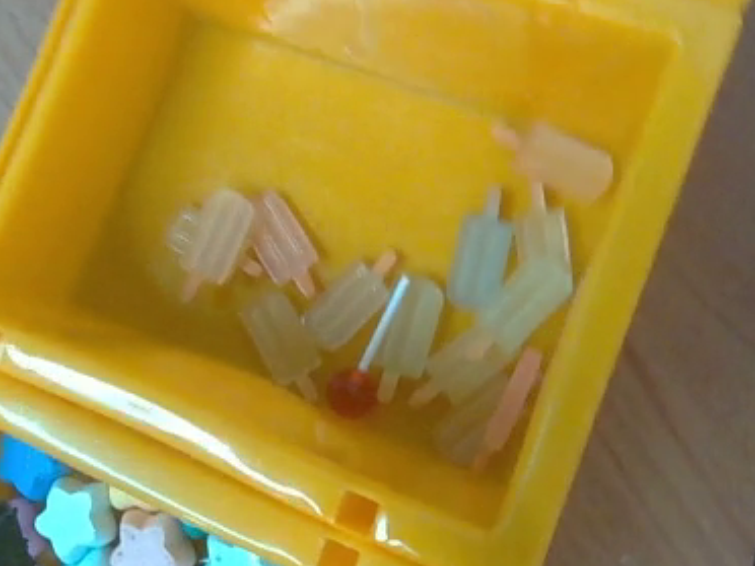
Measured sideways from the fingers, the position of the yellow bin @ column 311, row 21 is 2.5 cm left.
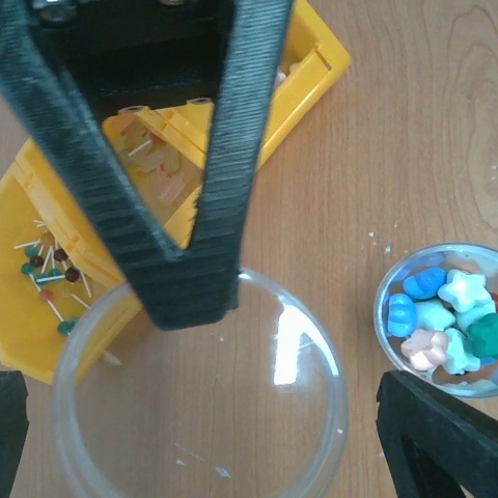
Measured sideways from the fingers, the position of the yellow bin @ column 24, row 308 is 17.7 cm left.
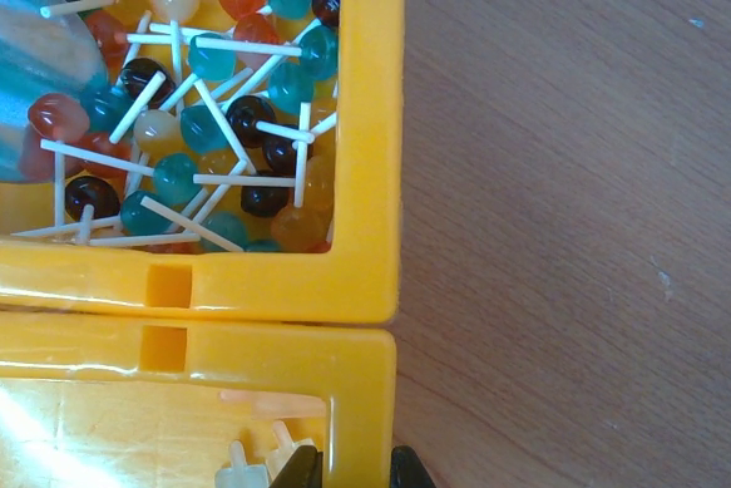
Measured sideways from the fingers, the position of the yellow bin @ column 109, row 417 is 7.3 cm left.
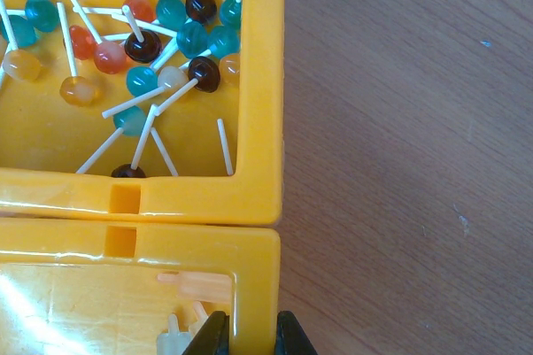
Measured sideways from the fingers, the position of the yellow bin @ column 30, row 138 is 10.5 cm left.
